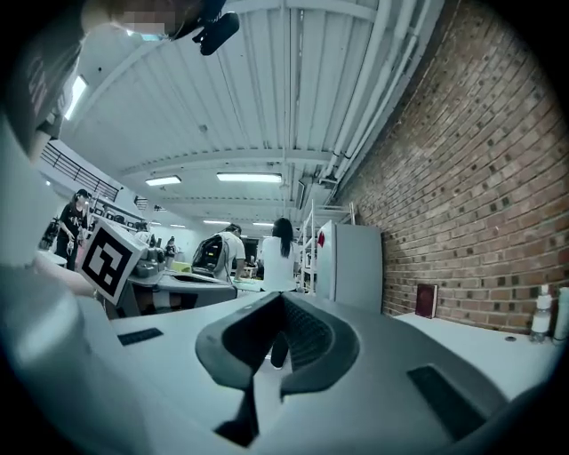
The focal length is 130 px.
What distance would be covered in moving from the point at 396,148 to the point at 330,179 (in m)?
1.318

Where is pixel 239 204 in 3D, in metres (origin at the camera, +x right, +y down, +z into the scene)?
(-1.385, -0.627, 4.139)

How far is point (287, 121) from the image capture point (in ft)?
5.314

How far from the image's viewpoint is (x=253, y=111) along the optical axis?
149.4 cm

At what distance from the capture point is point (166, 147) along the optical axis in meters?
1.963

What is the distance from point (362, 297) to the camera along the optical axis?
3.356 ft

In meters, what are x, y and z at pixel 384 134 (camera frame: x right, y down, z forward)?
(1.131, -1.003, 1.117)

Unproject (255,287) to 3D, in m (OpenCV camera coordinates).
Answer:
(-0.337, 0.776, 1.543)

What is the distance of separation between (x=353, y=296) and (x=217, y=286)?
1.256m

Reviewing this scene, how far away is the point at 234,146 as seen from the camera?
211.2cm

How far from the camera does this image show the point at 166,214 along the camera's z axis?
14.063 feet

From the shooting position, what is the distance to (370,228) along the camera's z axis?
47.29 inches

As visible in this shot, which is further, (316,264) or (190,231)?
(190,231)

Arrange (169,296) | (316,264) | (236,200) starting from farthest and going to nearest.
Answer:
(236,200), (316,264), (169,296)

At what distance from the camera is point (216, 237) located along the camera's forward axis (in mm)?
1395

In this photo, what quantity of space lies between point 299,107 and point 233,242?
1883 millimetres

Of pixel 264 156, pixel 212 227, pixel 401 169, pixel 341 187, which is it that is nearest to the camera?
pixel 401 169

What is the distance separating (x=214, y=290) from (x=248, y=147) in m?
2.528

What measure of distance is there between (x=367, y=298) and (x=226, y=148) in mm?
2988

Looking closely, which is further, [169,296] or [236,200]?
[236,200]

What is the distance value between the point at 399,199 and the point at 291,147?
181.3 centimetres

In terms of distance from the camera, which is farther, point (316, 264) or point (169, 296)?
point (316, 264)

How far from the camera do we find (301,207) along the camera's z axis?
3.760m
